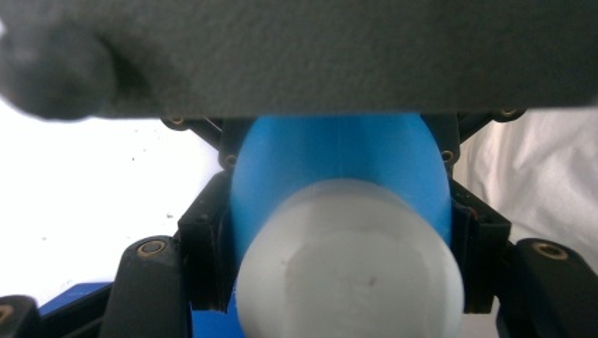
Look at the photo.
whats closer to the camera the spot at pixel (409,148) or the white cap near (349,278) white cap near (349,278)
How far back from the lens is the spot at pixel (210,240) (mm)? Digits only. 73
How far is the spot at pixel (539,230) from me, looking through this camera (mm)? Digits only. 319
